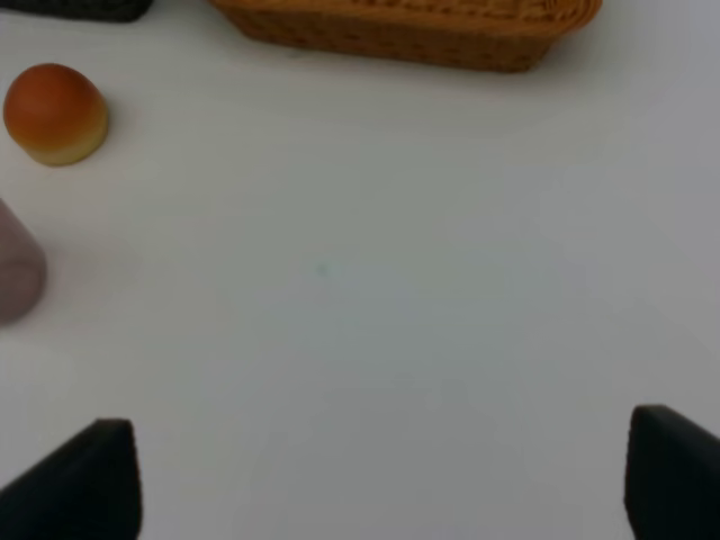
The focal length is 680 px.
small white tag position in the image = not visible
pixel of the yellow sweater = no yellow sweater visible
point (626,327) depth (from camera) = 15.2 inches
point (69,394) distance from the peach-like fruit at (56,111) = 7.4 inches
